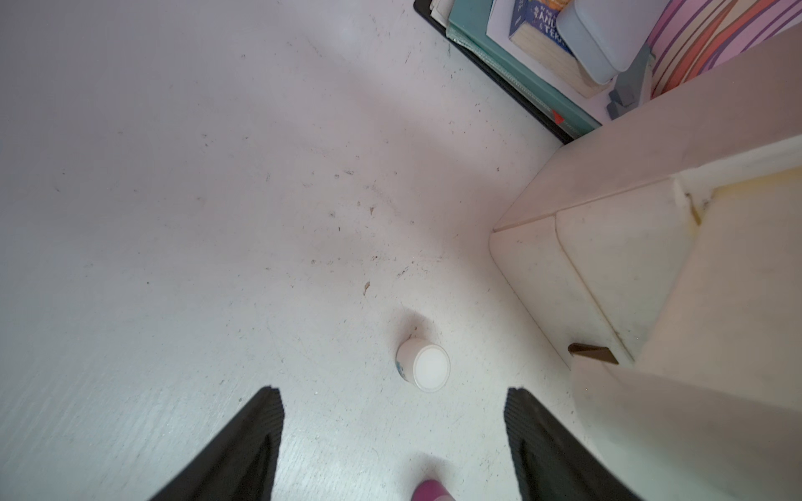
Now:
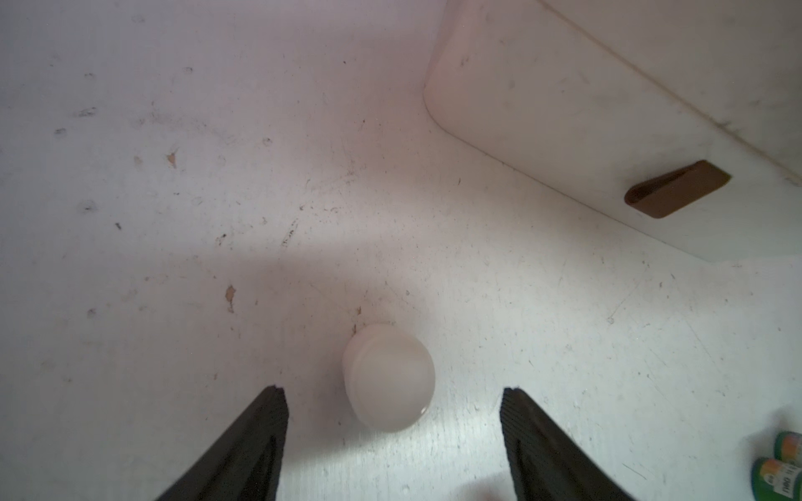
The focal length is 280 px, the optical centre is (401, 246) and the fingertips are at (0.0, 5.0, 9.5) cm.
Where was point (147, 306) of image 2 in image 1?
[333, 271]
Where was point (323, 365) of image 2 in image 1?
[389, 345]
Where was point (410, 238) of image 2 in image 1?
[453, 305]
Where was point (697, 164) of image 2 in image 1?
[604, 348]
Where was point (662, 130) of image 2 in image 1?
[592, 322]
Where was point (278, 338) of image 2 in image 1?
[376, 319]
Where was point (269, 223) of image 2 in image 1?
[396, 261]
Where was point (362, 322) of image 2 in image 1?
[414, 335]
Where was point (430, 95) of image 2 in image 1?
[493, 239]
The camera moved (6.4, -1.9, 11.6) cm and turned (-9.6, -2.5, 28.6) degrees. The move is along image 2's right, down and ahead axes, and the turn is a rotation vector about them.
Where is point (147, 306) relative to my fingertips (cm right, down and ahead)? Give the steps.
Match in image 1: (333, 271)
Lens distortion: small
With the camera's turn undone = (333, 271) rotated by (9.6, 2.5, -28.6) degrees = (354, 252)
Parallax in x = 354 - 147 = 207 px
Pixels from centre = 354 - 401 = -47 px
Depth = (focal length * move right - pixels from centre * move ahead) / parallax = (280 * 6.4 - (-47) * 11.6) / 207 = (1792 - (-545.2)) / 207 = 2337.2 / 207 = 11.3 cm
Right of the camera = (x - centre x) * depth / focal length = (147 - 401) * 11.3 / 280 = -10.3 cm
Down from the camera = (y - centre y) * depth / focal length = (306 - 246) * 11.3 / 280 = 2.4 cm
Offset = (right, down, depth) - fingertips = (-10.3, 2.4, 11.3) - (0.0, 5.0, 9.5) = (-10.3, -2.6, 1.8) cm
Between the fingers? no
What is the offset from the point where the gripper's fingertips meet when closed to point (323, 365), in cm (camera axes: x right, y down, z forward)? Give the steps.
Match in image 1: (389, 345)
Lens distortion: small
With the camera's turn undone = (389, 345) rotated by (9.6, 2.5, -28.6) degrees = (437, 288)
Parallax in x = 437 - 323 = 114 px
Pixels from centre = 437 - 401 = 36 px
Depth = (focal length * move right - pixels from centre * move ahead) / parallax = (280 * 6.4 - 36 * 11.6) / 114 = (1792 - 417.6) / 114 = 1374.4 / 114 = 12.1 cm
Right of the camera ≈ -3.3 cm
Down from the camera ≈ 4.8 cm
Offset = (right, down, depth) - fingertips = (-3.3, 4.8, 12.1) - (0.0, 5.0, 9.5) = (-3.3, -0.2, 2.6) cm
Between the fingers? no
